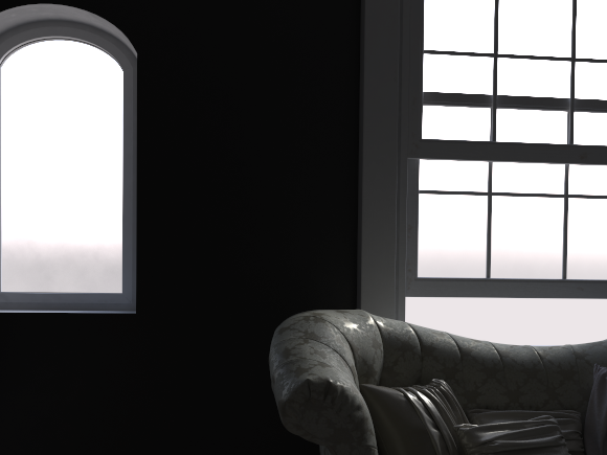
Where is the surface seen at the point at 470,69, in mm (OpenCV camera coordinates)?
(875, -822, 4902)

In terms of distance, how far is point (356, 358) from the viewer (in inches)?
152

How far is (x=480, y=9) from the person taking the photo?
16.2ft

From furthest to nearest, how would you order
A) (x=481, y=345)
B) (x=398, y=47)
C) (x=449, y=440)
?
(x=398, y=47) > (x=481, y=345) > (x=449, y=440)

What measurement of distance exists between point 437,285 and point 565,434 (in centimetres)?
114

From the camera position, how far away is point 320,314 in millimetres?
3935

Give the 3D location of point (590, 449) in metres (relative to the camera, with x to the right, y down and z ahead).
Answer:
(1.29, 0.99, 4.05)

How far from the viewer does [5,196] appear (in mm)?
5043

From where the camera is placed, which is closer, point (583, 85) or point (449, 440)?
point (449, 440)

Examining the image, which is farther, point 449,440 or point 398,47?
point 398,47

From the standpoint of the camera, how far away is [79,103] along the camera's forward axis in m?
5.11

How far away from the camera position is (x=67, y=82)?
511 centimetres

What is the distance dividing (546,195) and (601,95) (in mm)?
602

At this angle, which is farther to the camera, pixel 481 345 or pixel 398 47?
pixel 398 47

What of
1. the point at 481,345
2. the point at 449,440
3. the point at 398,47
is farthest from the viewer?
the point at 398,47

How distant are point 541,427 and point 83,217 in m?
2.67

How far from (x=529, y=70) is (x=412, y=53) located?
25.1 inches

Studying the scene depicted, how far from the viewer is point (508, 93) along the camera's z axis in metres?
4.92

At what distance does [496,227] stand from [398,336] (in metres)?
1.09

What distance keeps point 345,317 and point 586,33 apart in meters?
2.16

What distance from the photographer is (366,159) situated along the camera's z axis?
15.6 feet

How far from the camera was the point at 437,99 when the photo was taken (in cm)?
488

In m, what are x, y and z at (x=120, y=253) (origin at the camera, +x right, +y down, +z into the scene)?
(-0.99, 0.15, 5.09)
